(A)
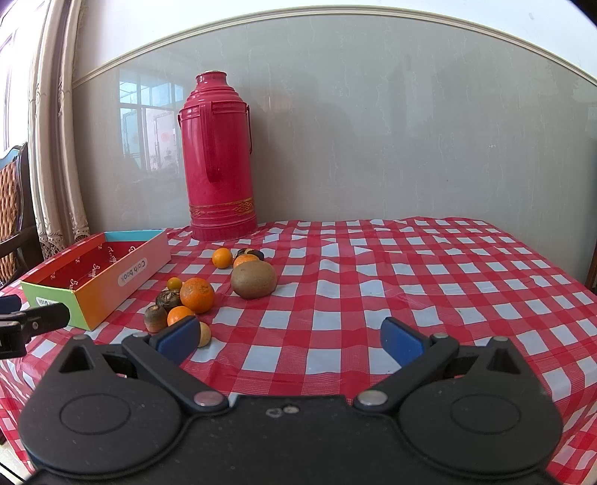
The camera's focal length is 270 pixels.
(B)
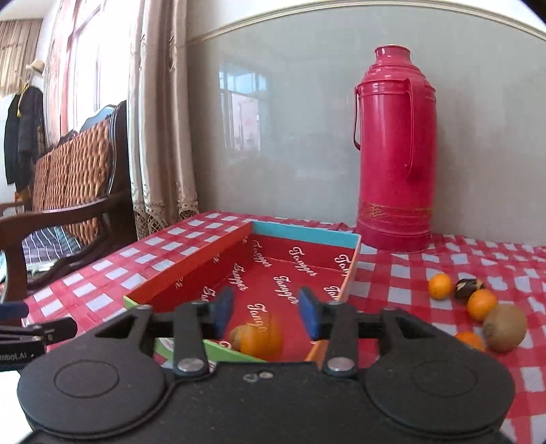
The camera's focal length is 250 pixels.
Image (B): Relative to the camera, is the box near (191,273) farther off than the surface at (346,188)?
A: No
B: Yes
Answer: A: No
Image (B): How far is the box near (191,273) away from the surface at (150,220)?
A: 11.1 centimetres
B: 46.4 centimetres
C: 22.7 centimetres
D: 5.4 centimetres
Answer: B: 46.4 centimetres
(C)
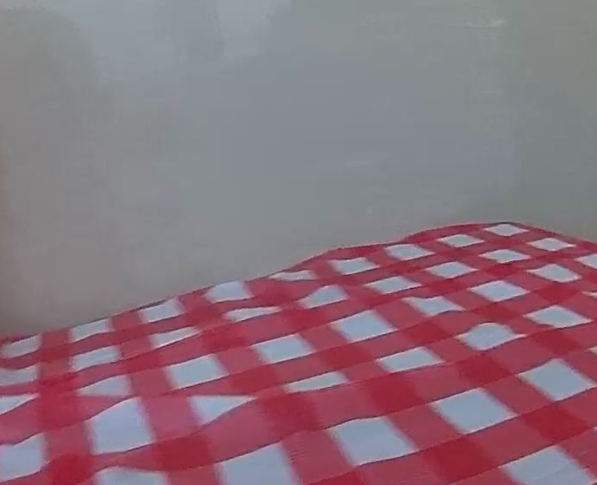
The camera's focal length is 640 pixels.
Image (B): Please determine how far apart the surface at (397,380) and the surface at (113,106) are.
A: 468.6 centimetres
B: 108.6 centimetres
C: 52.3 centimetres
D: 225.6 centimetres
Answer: B: 108.6 centimetres
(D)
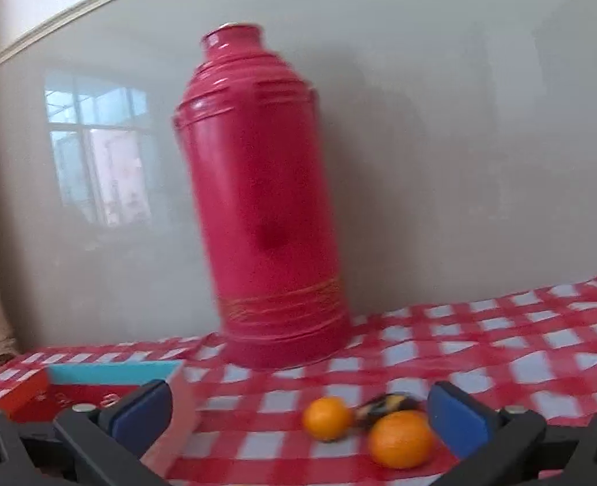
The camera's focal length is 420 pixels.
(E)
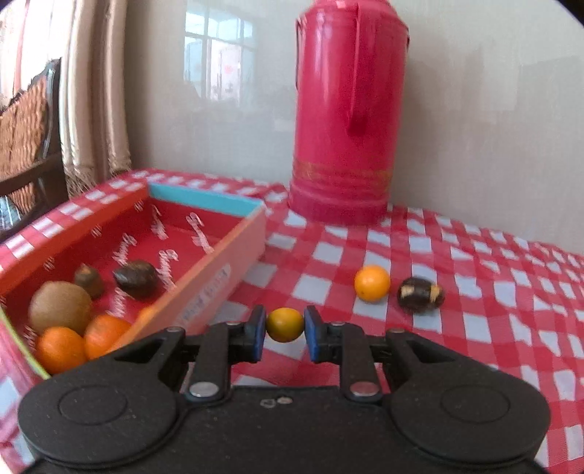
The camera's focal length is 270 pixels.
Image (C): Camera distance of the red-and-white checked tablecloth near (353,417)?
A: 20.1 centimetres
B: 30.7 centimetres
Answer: B: 30.7 centimetres
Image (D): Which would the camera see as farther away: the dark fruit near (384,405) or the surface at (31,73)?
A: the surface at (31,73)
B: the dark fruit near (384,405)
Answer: A: the surface at (31,73)
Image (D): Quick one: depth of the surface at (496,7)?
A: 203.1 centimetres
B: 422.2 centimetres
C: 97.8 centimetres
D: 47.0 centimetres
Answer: D: 47.0 centimetres
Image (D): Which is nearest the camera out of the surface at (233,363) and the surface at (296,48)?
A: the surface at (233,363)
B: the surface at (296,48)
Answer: A: the surface at (233,363)
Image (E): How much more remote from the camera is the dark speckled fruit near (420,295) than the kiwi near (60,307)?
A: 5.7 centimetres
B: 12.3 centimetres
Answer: A: 5.7 centimetres
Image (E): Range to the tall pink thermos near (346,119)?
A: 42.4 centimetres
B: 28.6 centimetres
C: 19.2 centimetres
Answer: B: 28.6 centimetres
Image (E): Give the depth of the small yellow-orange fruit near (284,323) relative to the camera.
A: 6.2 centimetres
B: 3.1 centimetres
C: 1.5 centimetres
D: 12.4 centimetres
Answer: D: 12.4 centimetres
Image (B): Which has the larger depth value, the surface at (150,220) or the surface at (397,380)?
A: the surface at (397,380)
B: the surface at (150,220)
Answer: B: the surface at (150,220)
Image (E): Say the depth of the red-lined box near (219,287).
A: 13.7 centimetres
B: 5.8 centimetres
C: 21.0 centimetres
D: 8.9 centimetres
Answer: C: 21.0 centimetres
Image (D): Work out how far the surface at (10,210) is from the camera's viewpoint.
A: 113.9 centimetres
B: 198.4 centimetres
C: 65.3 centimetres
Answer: C: 65.3 centimetres
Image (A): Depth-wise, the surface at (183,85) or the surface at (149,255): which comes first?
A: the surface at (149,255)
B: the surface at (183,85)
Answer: A: the surface at (149,255)
